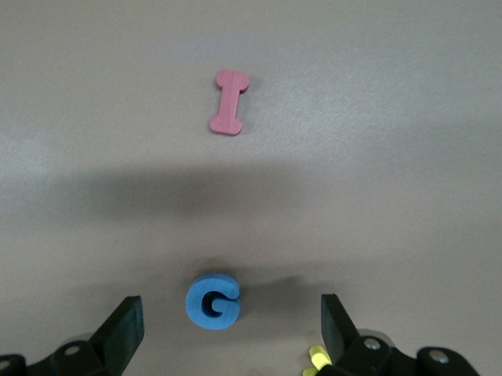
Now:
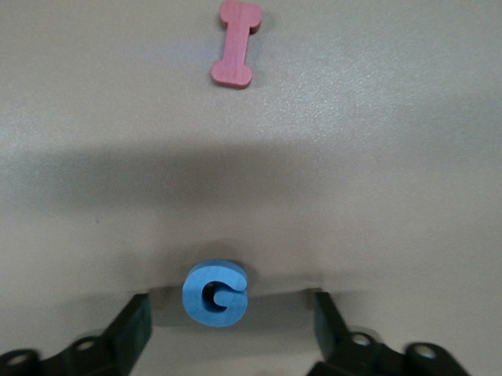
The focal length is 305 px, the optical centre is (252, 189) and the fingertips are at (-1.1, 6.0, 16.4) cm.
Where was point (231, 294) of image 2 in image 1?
[226, 301]
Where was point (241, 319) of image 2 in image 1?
[235, 322]
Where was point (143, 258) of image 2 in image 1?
[145, 262]
